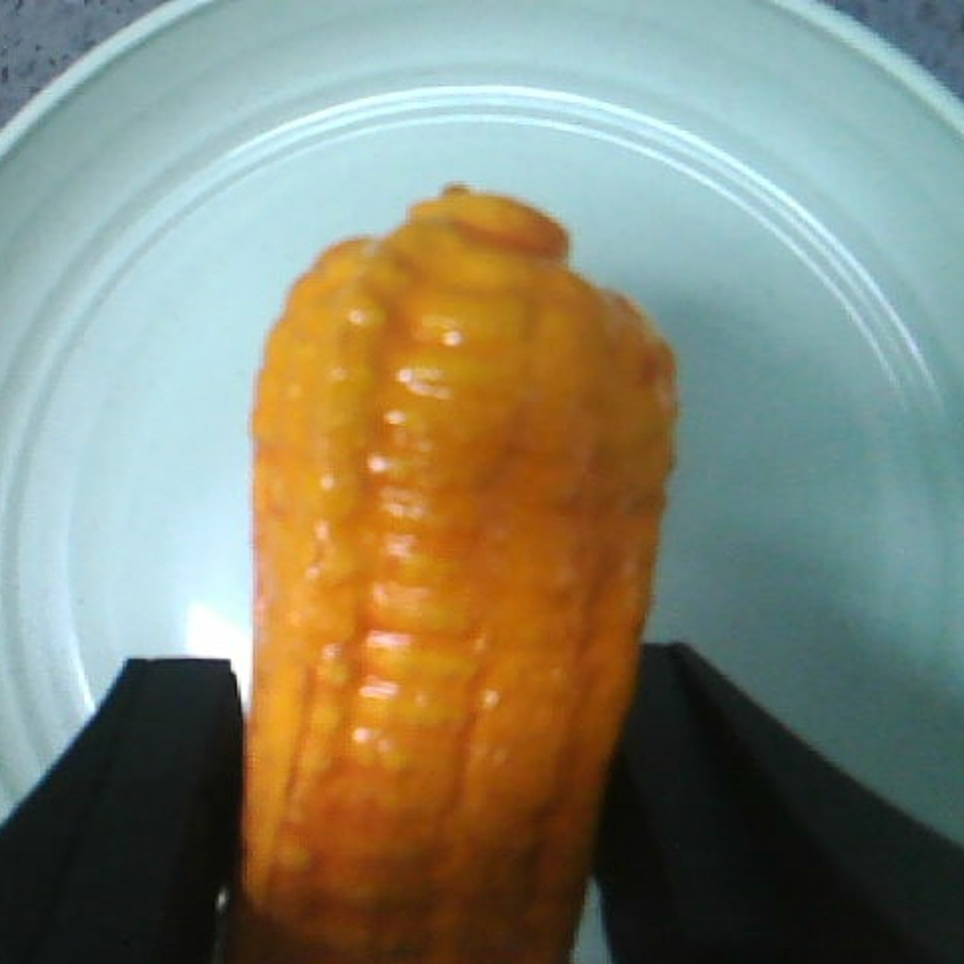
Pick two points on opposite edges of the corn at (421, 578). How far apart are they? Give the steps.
Actual size ≈ 3.6 cm
Edge pixels: (255, 570), (652, 591)
Size in pixels = √((652 - 255)² + (591 - 570)²) = 398 px
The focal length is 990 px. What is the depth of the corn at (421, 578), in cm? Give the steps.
Distance = focal length × actual size / size in pixels = 990 × 3.6 / 398 = 9.0 cm
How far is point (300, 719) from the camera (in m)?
0.09
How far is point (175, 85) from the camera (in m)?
0.18
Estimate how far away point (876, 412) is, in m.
0.16
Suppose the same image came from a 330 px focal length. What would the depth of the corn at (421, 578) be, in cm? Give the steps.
Distance = focal length × actual size / size in pixels = 330 × 3.6 / 398 = 3.0 cm
